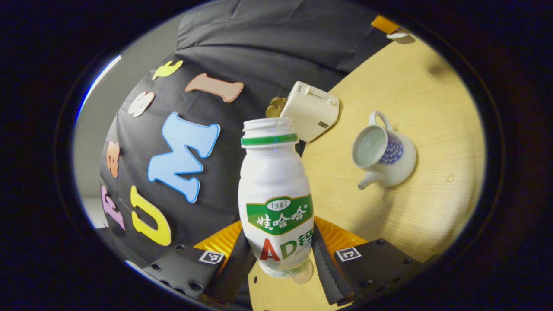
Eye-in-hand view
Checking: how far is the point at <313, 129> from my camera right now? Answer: 43.1 cm
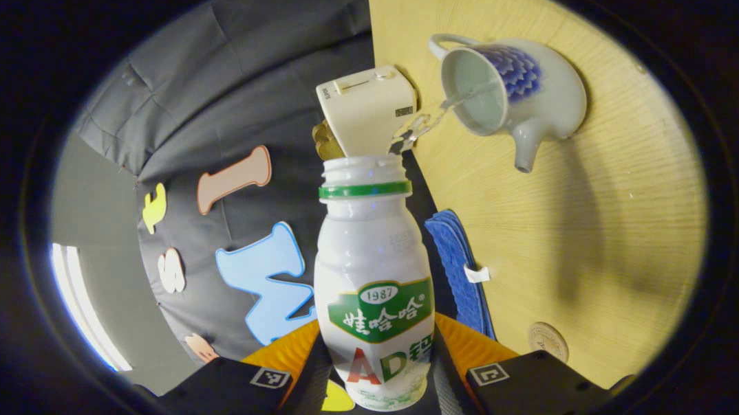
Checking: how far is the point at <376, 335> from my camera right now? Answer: 7.6 cm
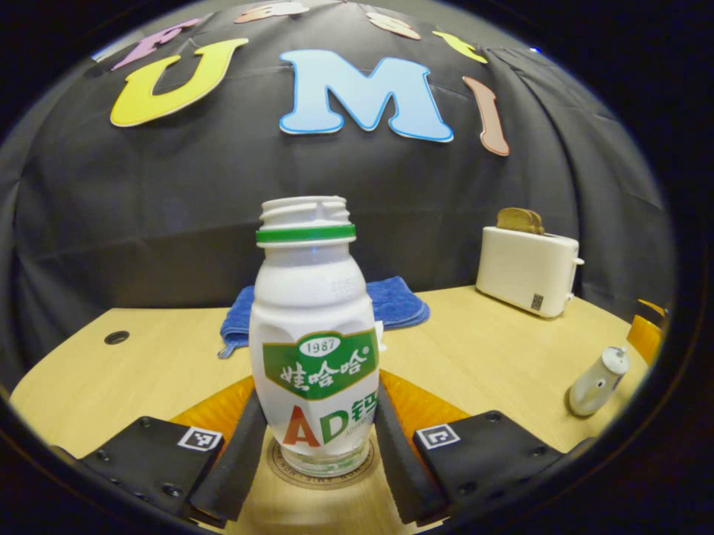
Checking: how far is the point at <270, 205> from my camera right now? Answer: 8.1 cm
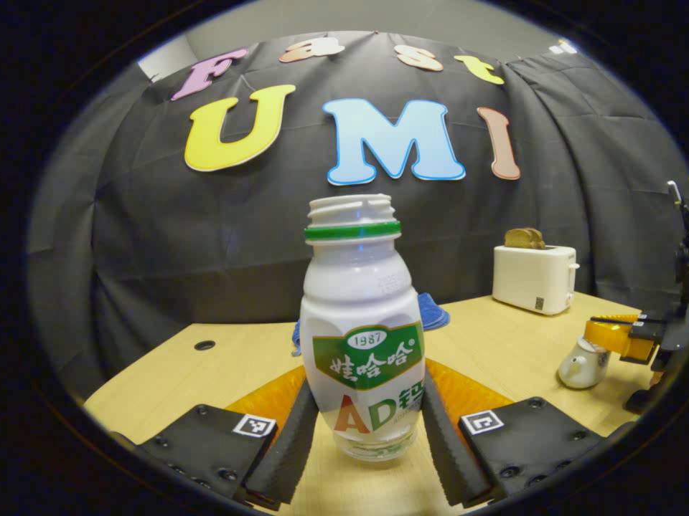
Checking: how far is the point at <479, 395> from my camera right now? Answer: 7.5 cm
